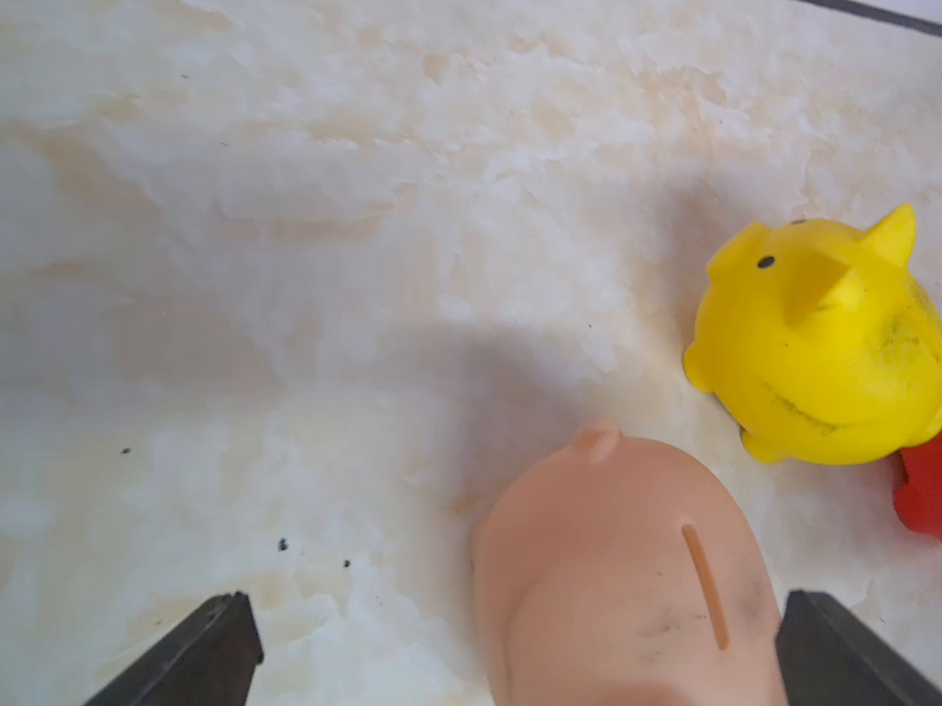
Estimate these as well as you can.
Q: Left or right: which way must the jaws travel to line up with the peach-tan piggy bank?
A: right
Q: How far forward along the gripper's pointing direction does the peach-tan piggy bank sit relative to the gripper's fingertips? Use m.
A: 0.050 m
